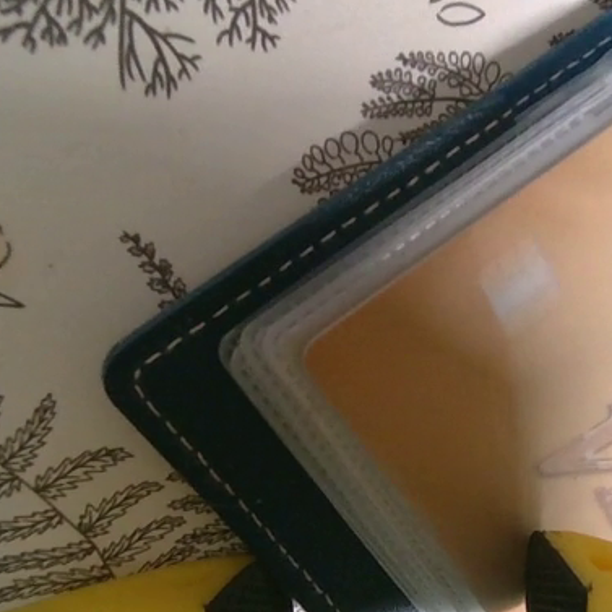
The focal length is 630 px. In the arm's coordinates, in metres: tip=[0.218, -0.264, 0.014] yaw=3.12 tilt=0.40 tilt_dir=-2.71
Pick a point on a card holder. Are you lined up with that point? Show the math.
Card holder: at (570, 318)
Going straight down, the gripper lands at: (395, 560)
Error right in the image ≈ 0.026 m
Error up in the image ≈ 0.036 m
Image right, in the arm's axes = (cos(yaw), sin(yaw)) = (cos(3.12), sin(3.12)) = (-1.000, 0.022)
Image up, in the arm's axes = (-sin(yaw), cos(yaw)) = (-0.022, -1.000)
Move = error right * image right + error up * image up = 0.026 * (-1.000, 0.022) + 0.036 * (-0.022, -1.000) = (-0.027, -0.035) m
Target = tip + move = (0.218, -0.264) + (-0.027, -0.035) = (0.191, -0.299) m
Distance to move = sqrt((-0.027)^2 + (-0.035)^2) = 0.044 m
Lined up (within 0.02 m)? 0.044 >= 0.02, so no
